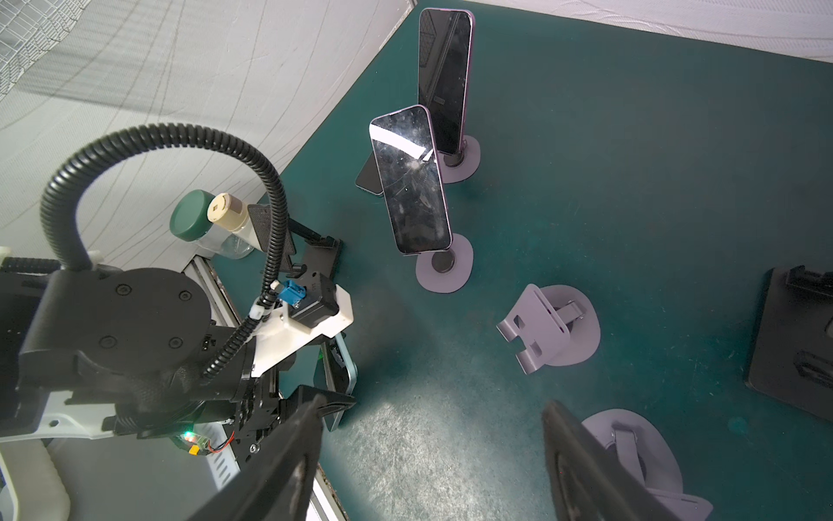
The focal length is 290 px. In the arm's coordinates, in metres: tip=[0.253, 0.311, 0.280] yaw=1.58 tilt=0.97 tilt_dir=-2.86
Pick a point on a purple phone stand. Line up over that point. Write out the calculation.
Purple phone stand: pixel (553, 319)
Spot straight below the gripper: (516, 406)
Offset right in the picture ≈ 0.049 m
Offset up in the picture ≈ 0.065 m
Picture right, in the arm's axes = (cos(yaw), sin(yaw)) = (cos(1.58), sin(1.58)) = (-0.009, 1.000)
Picture up, in the arm's axes = (-sin(yaw), cos(yaw)) = (-1.000, -0.009)
Move = offset right × picture right + offset up × picture up = 0.049 × (-0.009, 1.000) + 0.065 × (-1.000, -0.009) = (-0.065, 0.048) m
New position = tip + move = (0.253, 0.311) + (-0.065, 0.048) = (0.188, 0.359) m
Length of the move = √((-0.065)² + 0.048²) = 0.081 m
Lined up to begin with (within 0.02 m)? 0.081 ≥ 0.02, so no
